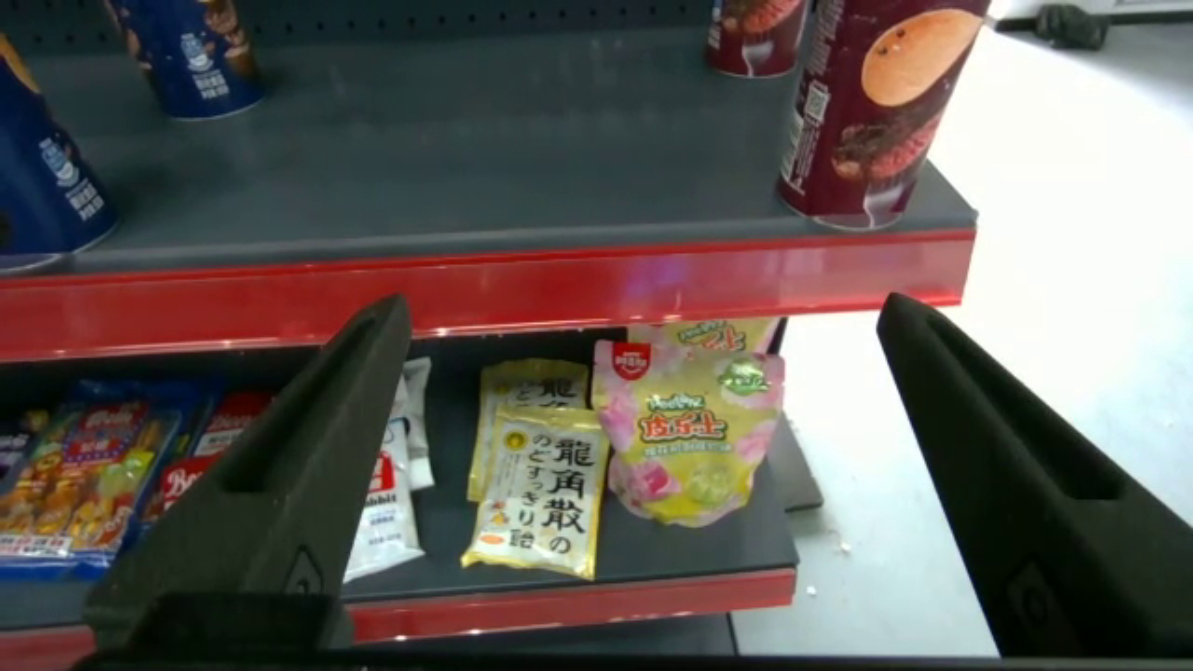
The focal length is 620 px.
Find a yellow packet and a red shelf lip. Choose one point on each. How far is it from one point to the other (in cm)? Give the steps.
Yellow packet: pixel (541, 506), depth ≈ 65.6 cm
Red shelf lip: pixel (254, 306), depth ≈ 30.0 cm
Offset in the image plane ≈ 22.7 cm
Depth offset = 65.6 - 30.0 = 35.6 cm
Straight-line distance = √(offset in the image plane² + depth offset²) = √(22.7² + 35.6²) = 42.2 cm
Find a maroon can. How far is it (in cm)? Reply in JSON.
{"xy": [888, 54], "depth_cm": 25.4}
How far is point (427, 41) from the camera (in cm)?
50.5
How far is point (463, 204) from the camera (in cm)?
32.8
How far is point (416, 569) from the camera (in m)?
0.63
